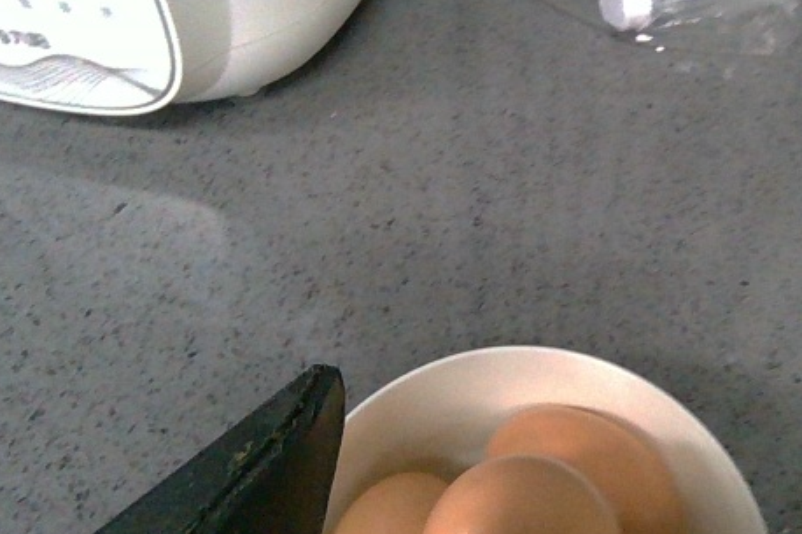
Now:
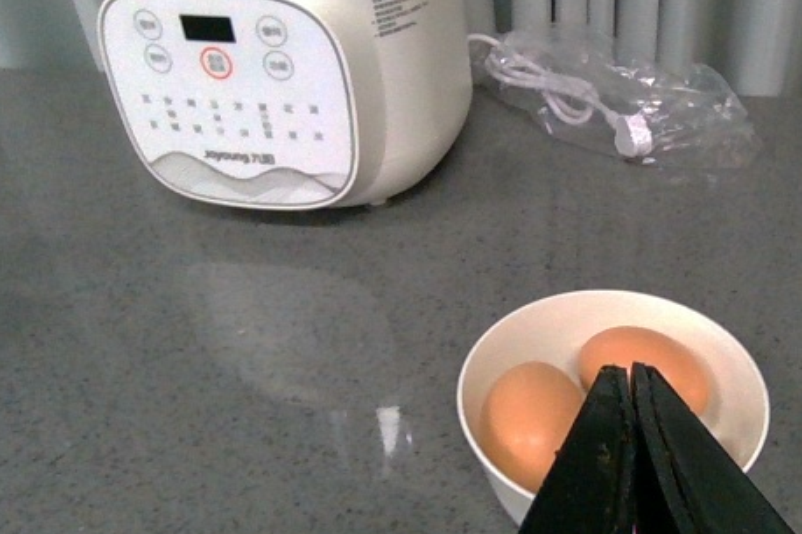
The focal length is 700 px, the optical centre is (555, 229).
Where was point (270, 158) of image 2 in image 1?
[41, 39]
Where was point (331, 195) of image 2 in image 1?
[152, 99]
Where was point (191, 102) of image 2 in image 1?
out of view
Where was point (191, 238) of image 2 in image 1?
out of view
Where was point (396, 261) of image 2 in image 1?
[258, 201]
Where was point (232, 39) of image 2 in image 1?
out of view
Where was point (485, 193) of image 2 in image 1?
[406, 80]
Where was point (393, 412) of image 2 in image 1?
hidden
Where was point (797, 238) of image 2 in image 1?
out of view
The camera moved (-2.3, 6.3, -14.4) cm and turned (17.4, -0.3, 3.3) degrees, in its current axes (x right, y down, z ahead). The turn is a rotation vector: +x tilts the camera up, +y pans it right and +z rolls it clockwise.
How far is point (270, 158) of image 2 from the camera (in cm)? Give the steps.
In image 1: (41, 39)
Lens distortion: small
Without the rotation = (41, 39) rotated by (-17.4, 0.3, -3.3) degrees = (57, 285)
Parallax in x = 57 - 270 = -213 px
Pixels from centre = 57 - 555 = -498 px
Depth = (focal length * move right - pixels from centre * move ahead) / parallax = (700 * (-2.3) - (-498) * (-14.4)) / (-213) = (-1610 - 7171.2) / (-213) = -8781.2 / (-213) = 41.2 cm
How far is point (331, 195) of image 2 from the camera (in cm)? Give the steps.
In image 1: (152, 99)
Lens distortion: small
Without the rotation = (152, 99) rotated by (-17.4, 0.3, -3.3) degrees = (158, 337)
Parallax in x = 158 - 331 = -173 px
Pixels from centre = 158 - 555 = -397 px
Depth = (focal length * move right - pixels from centre * move ahead) / parallax = (700 * (-2.3) - (-397) * (-14.4)) / (-173) = (-1610 - 5716.8) / (-173) = -7326.8 / (-173) = 42.4 cm
